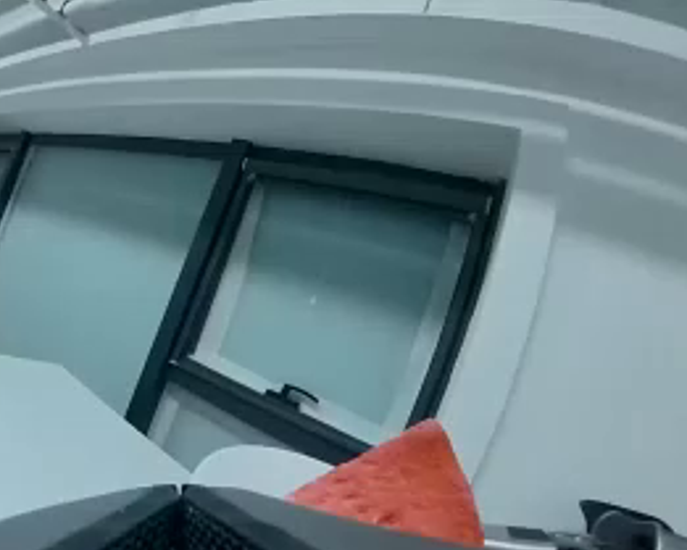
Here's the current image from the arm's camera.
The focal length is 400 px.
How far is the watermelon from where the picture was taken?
0.141 meters, roughly.
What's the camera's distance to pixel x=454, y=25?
Close to 0.972 meters.
